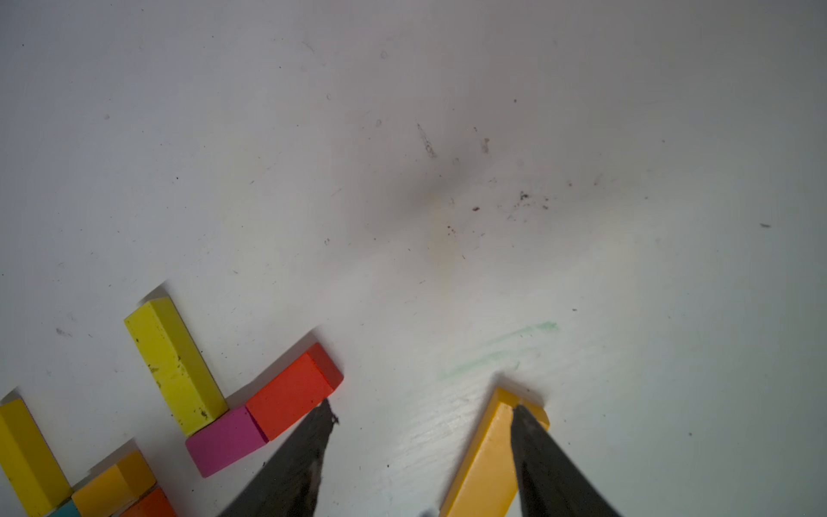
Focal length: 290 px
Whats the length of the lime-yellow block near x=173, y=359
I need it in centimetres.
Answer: Tip to tip, the lime-yellow block near x=173, y=359 measures about 8.8cm.
